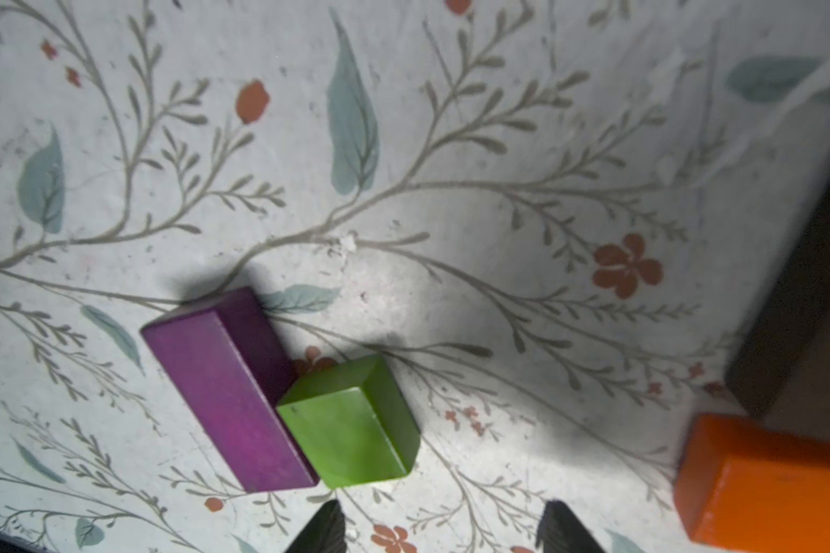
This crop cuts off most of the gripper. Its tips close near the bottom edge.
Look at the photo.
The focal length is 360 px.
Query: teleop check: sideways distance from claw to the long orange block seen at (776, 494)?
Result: Close to 0.074 metres to the right.
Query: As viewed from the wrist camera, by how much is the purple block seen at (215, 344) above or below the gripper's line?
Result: Estimate: 0.040 metres up.
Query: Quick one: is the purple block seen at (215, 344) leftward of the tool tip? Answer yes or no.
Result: yes
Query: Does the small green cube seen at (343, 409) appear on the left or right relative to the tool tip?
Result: Left, that's it.
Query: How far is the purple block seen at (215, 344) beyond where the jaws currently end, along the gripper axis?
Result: 0.017 metres ahead.
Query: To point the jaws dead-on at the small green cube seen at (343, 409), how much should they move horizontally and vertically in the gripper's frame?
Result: Move the gripper 0.028 metres to the left and 0.025 metres up.
